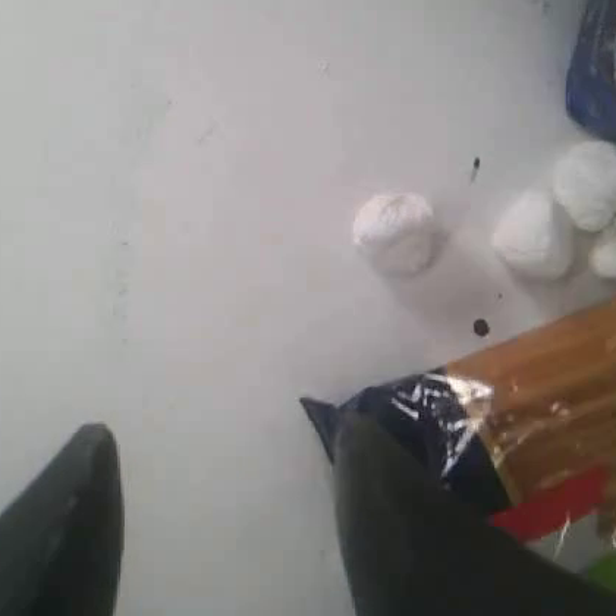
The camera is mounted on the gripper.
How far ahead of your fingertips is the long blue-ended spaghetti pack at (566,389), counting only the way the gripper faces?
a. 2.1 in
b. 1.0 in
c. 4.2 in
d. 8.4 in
a. 2.1 in
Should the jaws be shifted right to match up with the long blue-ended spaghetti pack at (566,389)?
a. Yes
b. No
a. Yes
